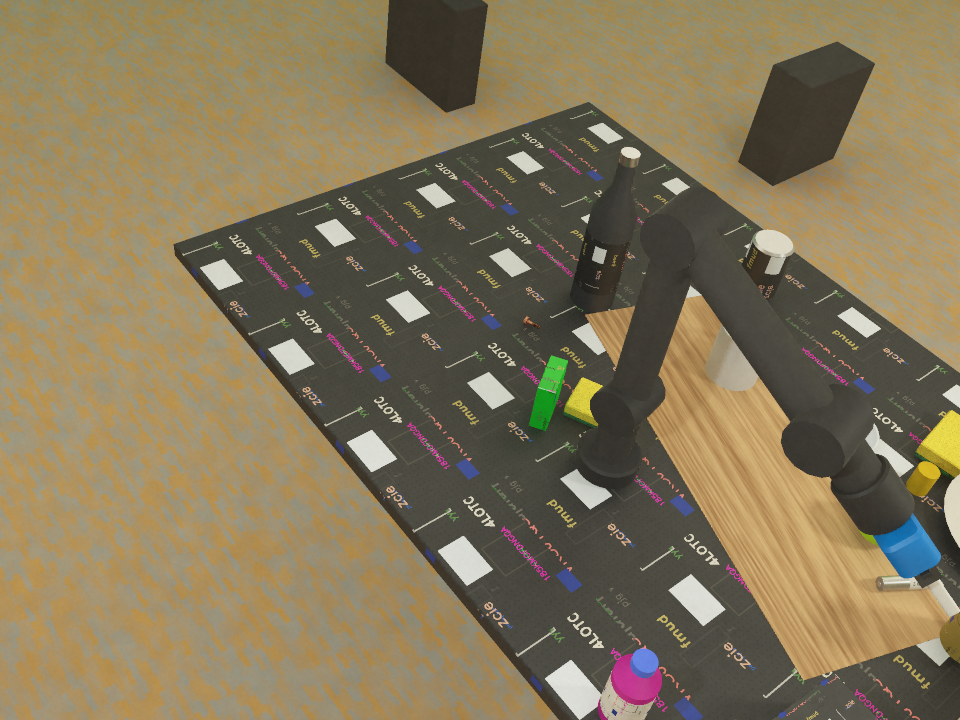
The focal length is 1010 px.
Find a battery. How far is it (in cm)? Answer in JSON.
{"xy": [897, 583], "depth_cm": 139.6}
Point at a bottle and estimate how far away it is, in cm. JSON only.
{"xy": [607, 239], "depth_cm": 162.7}
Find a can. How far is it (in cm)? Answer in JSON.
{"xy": [768, 260], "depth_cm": 174.5}
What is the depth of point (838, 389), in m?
1.126
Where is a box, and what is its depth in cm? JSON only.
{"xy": [548, 393], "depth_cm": 148.1}
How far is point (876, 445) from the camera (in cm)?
156.6
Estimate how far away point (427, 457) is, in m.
1.475
